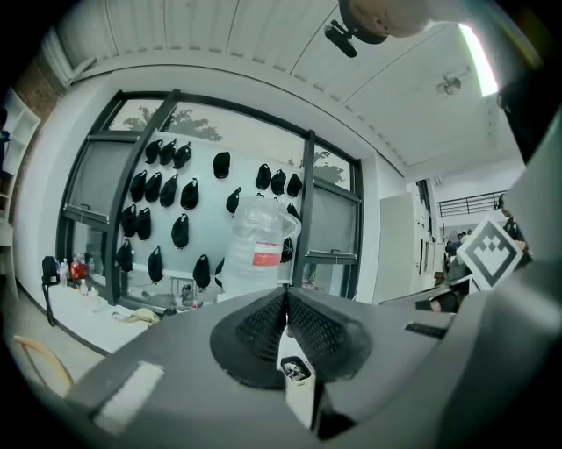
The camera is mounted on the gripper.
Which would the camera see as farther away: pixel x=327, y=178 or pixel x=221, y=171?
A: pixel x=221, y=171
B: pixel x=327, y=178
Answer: B
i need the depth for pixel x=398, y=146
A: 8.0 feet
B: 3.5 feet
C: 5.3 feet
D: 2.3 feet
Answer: C
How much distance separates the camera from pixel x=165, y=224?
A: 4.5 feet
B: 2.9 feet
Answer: B
